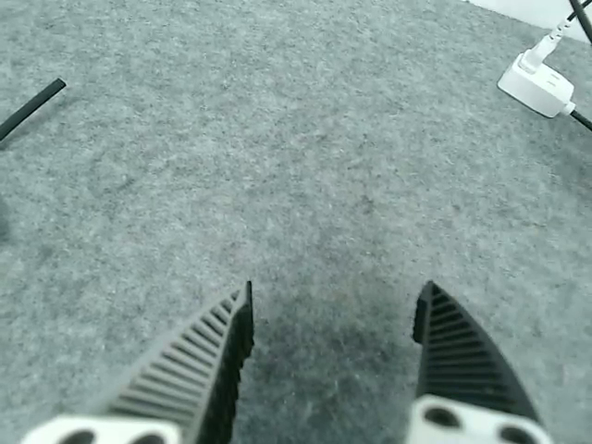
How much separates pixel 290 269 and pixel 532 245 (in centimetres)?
15.1

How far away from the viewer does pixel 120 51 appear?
253mm

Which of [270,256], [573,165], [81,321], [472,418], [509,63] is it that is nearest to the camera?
[472,418]

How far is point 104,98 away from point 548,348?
271 millimetres

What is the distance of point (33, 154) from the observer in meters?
0.203

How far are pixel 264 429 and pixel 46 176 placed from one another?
15.2cm

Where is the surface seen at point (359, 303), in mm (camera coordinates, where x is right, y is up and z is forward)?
(32, -39, 202)

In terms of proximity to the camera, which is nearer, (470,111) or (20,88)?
(20,88)

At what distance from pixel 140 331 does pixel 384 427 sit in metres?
0.109

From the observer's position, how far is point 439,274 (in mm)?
222

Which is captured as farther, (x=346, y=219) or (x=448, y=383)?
(x=346, y=219)

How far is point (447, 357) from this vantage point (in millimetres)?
93

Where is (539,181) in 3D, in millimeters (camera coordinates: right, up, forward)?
(165, 28, 282)

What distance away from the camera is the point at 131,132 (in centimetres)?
22.4

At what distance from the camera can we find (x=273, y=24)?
0.305 meters

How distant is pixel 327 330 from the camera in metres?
0.191

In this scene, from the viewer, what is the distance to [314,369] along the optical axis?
0.181m

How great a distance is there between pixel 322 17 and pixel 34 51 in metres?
0.201

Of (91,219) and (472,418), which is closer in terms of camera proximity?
(472,418)

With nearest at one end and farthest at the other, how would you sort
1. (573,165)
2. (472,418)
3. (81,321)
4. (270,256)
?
(472,418) → (81,321) → (270,256) → (573,165)

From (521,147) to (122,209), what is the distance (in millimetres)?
266

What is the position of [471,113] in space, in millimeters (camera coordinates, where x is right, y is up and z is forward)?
(129, 80, 305)

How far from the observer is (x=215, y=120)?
0.243m
